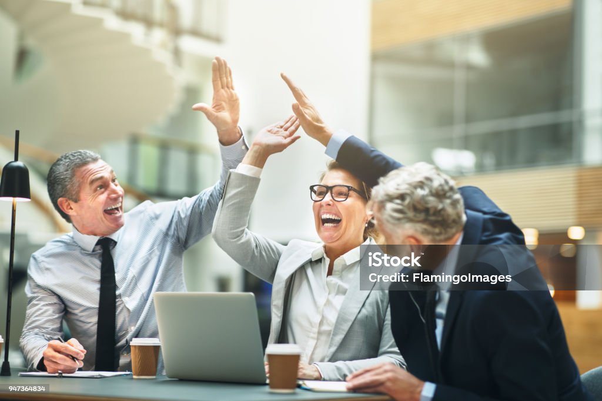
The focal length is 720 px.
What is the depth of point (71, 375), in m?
2.428
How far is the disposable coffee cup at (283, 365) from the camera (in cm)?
193.0
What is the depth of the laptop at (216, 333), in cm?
218.4
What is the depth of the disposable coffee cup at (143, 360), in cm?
236.1
